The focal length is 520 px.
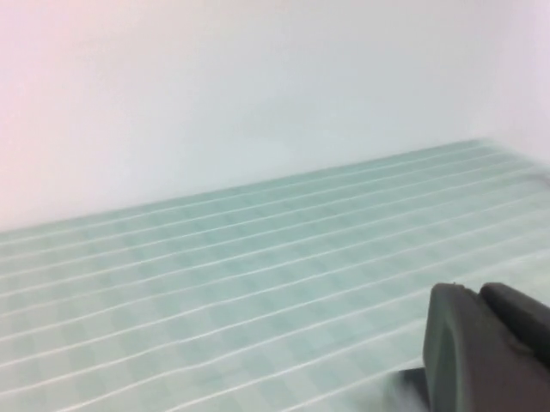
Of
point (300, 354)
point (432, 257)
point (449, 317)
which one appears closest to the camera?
point (449, 317)

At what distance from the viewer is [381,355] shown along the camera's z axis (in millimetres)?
467

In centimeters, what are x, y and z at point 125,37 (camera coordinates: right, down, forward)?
(-16.4, -20.2, 58.8)

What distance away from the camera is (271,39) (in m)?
0.66

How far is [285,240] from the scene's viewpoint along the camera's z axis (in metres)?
0.63

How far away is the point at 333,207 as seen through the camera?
70.8 cm

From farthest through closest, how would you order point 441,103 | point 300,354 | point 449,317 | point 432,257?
point 441,103 > point 432,257 > point 300,354 > point 449,317

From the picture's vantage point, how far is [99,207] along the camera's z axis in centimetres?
67.2

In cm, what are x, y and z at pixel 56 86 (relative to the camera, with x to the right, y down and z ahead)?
(-24.0, -14.6, 58.4)

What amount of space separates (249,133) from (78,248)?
0.26m

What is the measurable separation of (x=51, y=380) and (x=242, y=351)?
6.39 inches

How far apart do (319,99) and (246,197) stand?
17.1 centimetres

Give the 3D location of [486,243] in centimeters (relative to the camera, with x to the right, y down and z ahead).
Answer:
(25.8, 3.1, 63.1)

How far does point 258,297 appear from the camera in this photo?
53.8 cm

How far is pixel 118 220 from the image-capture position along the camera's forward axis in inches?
26.60

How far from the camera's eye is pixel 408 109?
0.80 m

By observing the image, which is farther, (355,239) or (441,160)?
(441,160)

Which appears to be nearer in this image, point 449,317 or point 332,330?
point 449,317

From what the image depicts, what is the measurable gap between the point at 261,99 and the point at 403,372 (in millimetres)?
404

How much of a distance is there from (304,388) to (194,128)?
1.224 feet

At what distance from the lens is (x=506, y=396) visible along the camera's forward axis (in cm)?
7.2

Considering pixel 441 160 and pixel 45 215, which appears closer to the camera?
pixel 45 215

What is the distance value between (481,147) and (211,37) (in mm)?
515
